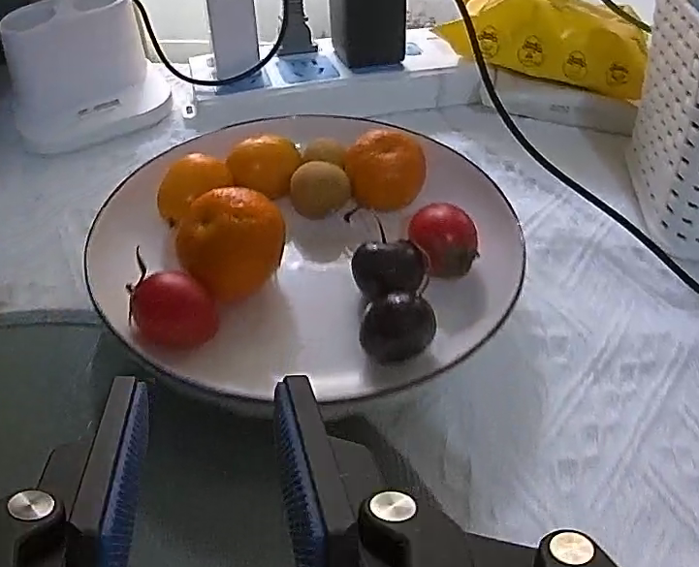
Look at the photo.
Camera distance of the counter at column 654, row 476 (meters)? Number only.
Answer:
0.192
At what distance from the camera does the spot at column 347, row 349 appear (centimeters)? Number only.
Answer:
22.3
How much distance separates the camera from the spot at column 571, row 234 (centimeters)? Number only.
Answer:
28.0
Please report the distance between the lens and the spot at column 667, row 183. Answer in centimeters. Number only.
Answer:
25.9
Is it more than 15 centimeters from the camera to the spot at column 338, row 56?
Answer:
Yep
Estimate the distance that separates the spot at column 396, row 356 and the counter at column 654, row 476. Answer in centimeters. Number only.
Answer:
11.0
